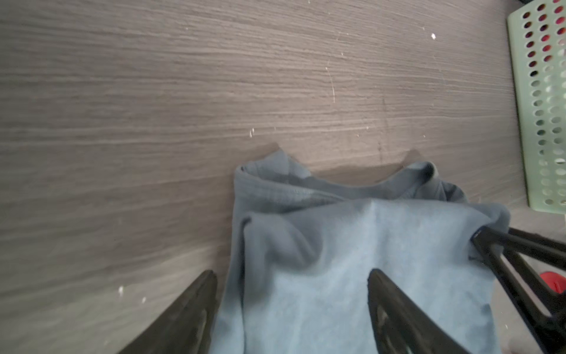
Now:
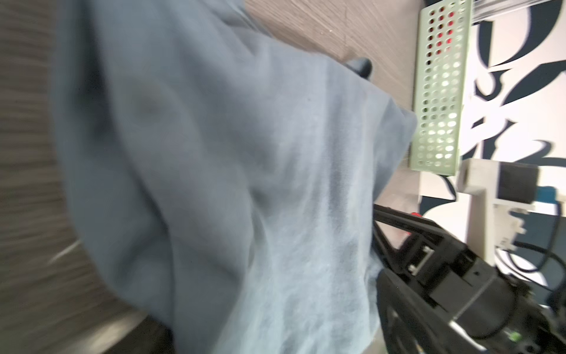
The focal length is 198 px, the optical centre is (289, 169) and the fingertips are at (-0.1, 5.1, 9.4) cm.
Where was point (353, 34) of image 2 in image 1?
[397, 112]
